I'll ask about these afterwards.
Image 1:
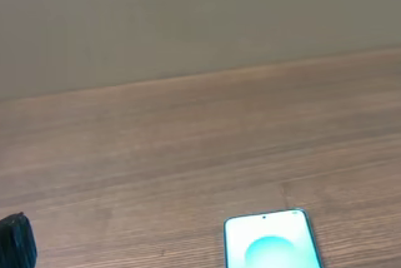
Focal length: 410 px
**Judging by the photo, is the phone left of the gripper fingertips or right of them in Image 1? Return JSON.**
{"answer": "right"}

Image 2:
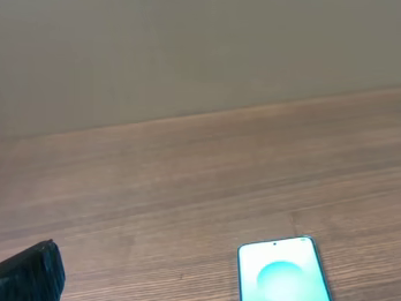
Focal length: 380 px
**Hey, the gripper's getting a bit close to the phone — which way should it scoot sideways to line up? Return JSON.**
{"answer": "right"}

